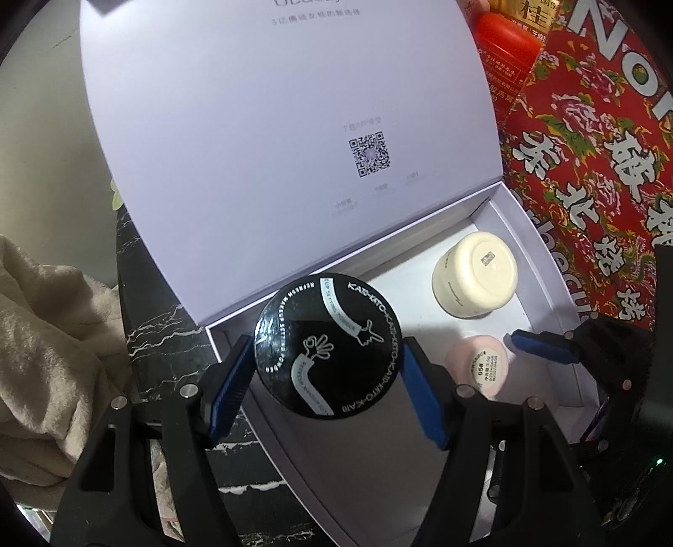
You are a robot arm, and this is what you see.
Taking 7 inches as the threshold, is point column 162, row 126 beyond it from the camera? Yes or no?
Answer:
no
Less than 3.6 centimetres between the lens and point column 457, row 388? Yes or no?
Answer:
no
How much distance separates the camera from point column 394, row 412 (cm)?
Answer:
I'd say 15.7 centimetres.
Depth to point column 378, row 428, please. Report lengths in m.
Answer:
It's 0.153 metres away.
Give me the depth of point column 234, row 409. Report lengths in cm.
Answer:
The depth is 8.1 centimetres.
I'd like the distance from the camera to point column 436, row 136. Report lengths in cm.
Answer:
Roughly 12.0 centimetres.
